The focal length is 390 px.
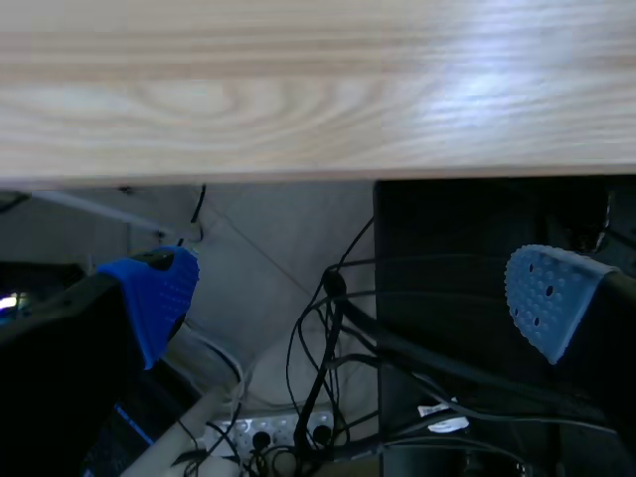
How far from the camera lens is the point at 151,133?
14.7 cm

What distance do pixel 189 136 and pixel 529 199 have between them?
0.337m

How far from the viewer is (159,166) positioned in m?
0.146

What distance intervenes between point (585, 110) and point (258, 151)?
123 millimetres

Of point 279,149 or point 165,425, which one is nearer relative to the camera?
point 279,149

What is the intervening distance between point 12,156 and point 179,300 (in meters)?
0.104

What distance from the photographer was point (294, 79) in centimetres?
14.7

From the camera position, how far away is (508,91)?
146 millimetres

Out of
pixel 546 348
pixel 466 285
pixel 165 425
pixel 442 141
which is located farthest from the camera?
pixel 165 425

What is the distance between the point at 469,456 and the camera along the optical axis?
33.5 centimetres

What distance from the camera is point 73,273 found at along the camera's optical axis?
83.5 cm

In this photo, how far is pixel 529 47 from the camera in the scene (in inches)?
5.77

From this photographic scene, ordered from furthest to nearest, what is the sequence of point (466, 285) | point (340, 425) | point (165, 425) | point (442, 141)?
point (340, 425), point (165, 425), point (466, 285), point (442, 141)

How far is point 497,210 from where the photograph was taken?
14.72 inches

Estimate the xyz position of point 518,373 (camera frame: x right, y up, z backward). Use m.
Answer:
(0.187, -0.120, -0.367)

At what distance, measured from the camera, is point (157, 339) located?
0.312 ft

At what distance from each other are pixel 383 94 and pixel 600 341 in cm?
10.8

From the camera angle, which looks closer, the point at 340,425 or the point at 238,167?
the point at 238,167

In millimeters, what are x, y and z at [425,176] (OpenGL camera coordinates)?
(41, 28, -153)

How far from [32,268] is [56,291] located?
0.082 meters

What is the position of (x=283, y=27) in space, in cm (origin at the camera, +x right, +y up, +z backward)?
(-1.4, 8.4, -14.9)

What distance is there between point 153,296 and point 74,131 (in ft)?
0.314
